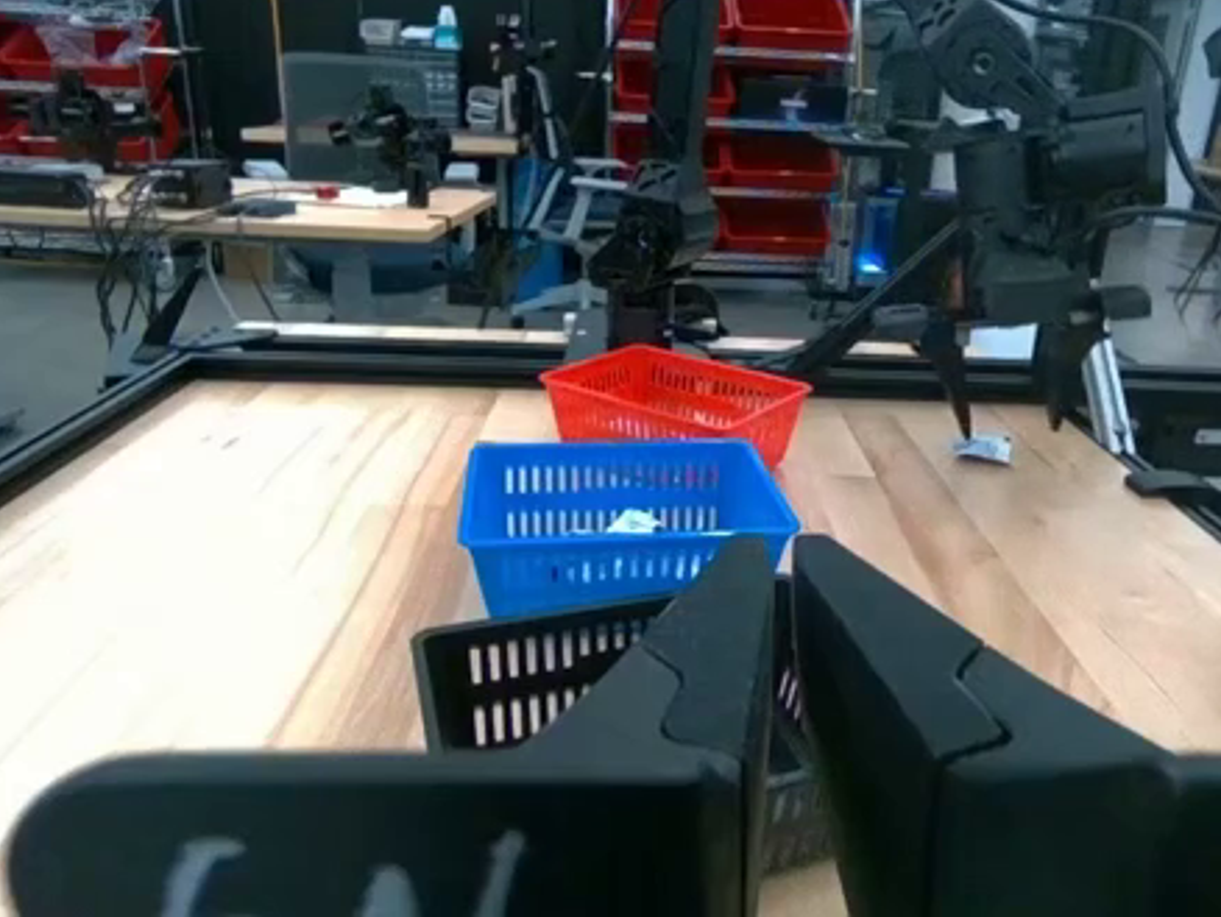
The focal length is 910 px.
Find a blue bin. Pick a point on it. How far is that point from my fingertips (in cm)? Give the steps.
Where the fingertips would meet: pixel (788, 582), depth: about 11.0 cm
Blue bin: pixel (544, 489), depth: about 48.5 cm
Forward = object depth - fingertip depth = 48.5 - 11.0 = 37.5 cm
Right of the fingertips: about -9.6 cm
Down from the fingertips: about 1.6 cm
Distance = sqrt(forward^2 + right^2 + down^2) = sqrt(37.5^2 + (-9.6)^2 + 1.6^2) = 38.7 cm
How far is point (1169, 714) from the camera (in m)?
0.387
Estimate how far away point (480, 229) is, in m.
2.764
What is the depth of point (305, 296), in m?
2.931
